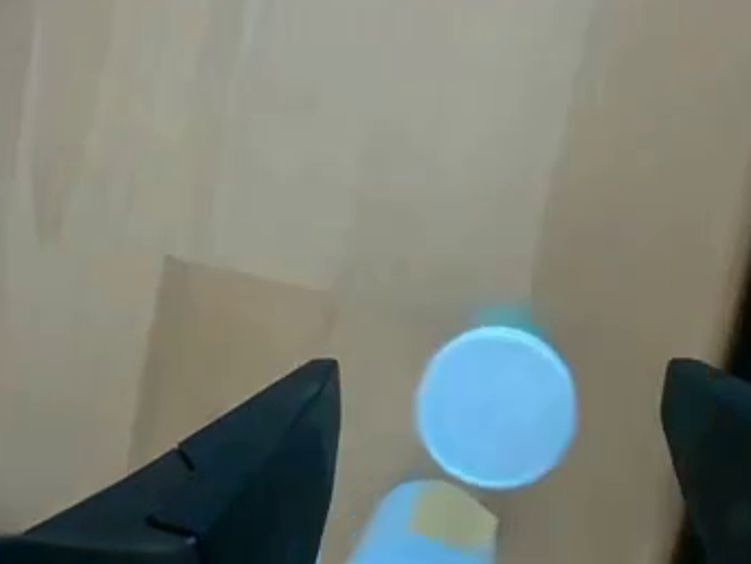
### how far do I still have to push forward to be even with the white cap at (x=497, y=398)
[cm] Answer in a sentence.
In the gripper's forward direction, the gap from the tips to the white cap at (x=497, y=398) measures 0.5 cm.

